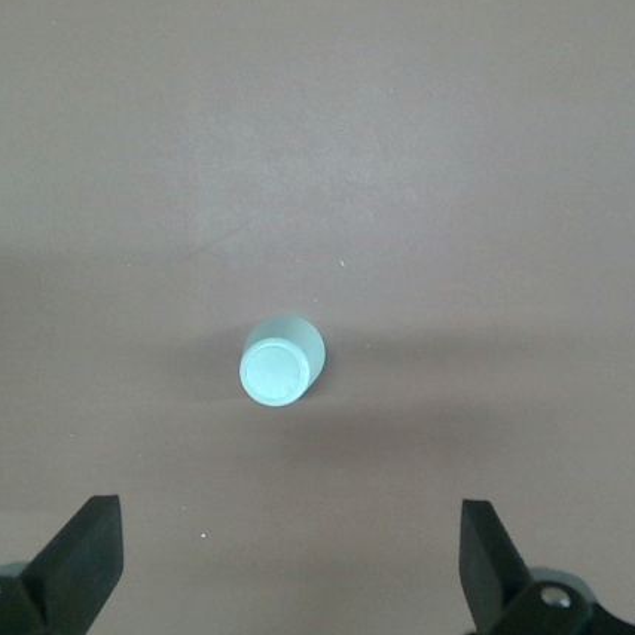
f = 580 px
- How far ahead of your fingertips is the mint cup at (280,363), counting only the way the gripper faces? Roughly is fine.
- 29cm
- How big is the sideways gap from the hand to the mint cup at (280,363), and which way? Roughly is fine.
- 3cm left
